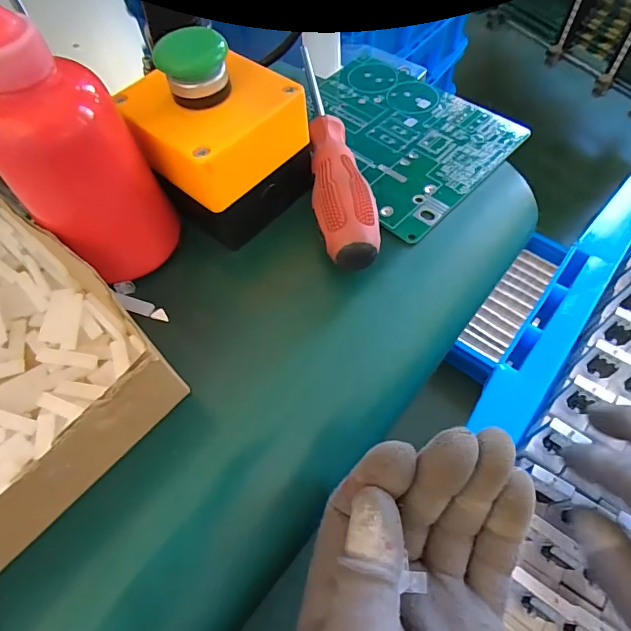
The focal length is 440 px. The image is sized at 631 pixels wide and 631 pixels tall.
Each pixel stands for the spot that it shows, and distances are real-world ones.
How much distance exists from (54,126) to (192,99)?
6.4cm

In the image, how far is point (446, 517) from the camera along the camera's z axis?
0.189 m

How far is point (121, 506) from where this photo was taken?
197 mm

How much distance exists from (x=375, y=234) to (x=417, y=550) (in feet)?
0.474

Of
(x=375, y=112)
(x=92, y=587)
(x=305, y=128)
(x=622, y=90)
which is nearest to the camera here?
(x=92, y=587)

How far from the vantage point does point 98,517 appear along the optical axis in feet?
0.630

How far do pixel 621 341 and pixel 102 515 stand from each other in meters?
0.357

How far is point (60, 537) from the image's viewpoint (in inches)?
7.30

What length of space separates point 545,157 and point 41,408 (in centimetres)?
183.2

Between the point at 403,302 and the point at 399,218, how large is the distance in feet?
0.157

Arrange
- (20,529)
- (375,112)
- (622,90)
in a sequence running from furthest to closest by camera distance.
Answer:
(622,90)
(375,112)
(20,529)

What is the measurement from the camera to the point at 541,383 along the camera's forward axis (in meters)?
0.265

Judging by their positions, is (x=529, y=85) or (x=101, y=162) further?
(x=529, y=85)

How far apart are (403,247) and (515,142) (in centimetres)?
11.0

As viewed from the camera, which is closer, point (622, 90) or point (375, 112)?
point (375, 112)

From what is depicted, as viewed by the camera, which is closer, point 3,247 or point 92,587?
point 92,587

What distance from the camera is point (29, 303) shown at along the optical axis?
23.4cm

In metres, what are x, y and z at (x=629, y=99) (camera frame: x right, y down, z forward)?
(0.928, -0.639, 1.311)

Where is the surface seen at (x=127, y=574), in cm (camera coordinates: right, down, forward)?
(-8.4, 11.5, 19.7)

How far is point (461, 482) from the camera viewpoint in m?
0.176

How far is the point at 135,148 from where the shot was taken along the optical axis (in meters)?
0.210

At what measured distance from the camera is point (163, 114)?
21.9 centimetres

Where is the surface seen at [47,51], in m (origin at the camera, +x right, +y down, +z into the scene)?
(-0.104, -0.103, 0.173)
